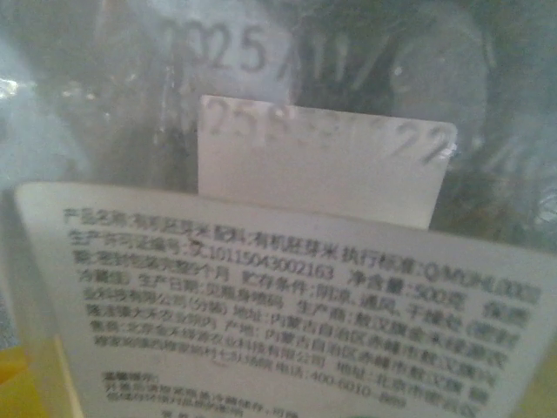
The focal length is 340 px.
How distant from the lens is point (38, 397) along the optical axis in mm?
69

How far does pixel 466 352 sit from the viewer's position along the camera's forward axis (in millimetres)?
65
